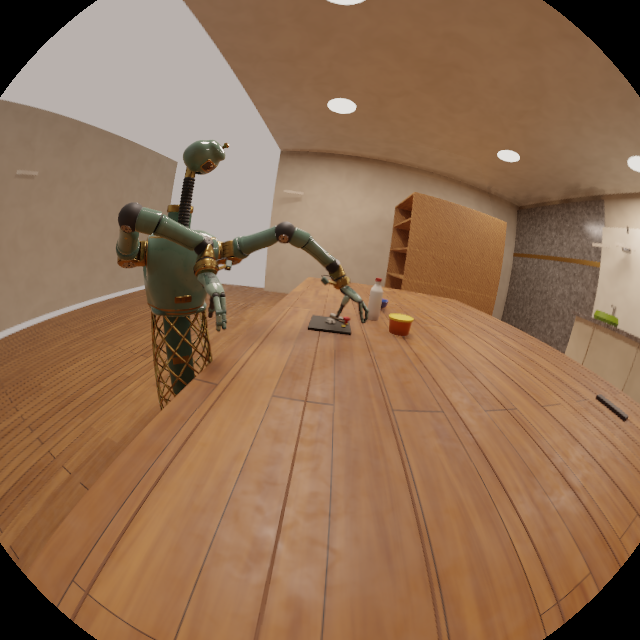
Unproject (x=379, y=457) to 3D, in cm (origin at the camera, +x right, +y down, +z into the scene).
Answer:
(9.1, 20.9, 30.8)

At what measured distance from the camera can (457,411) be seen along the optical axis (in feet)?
1.392

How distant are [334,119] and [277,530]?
4585 millimetres

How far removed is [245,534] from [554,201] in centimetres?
684.9

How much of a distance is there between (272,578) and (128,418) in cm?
148.5

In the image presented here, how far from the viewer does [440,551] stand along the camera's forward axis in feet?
0.480

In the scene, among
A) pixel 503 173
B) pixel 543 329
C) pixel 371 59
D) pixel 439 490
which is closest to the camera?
pixel 439 490

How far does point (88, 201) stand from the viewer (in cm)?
243.5

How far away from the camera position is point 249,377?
491 mm

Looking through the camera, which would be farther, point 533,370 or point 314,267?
point 314,267

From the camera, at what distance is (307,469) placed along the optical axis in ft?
0.909

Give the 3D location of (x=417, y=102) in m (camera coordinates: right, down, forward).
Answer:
(1.346, -3.002, 2.048)

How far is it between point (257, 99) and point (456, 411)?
426.8 cm

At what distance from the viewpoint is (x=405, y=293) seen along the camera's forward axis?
2315 mm

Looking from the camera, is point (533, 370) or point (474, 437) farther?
point (533, 370)

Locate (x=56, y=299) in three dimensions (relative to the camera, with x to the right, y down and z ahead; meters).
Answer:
(-4.576, -0.356, 2.197)

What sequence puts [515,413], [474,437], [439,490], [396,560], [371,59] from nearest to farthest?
[396,560]
[439,490]
[474,437]
[515,413]
[371,59]

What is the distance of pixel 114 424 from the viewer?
92.3cm

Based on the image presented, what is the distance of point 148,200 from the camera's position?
4.137 metres

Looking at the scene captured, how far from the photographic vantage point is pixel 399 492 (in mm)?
242

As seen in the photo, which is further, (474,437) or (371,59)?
(371,59)

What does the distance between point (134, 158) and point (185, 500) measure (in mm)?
6249

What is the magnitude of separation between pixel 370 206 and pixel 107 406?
5482mm
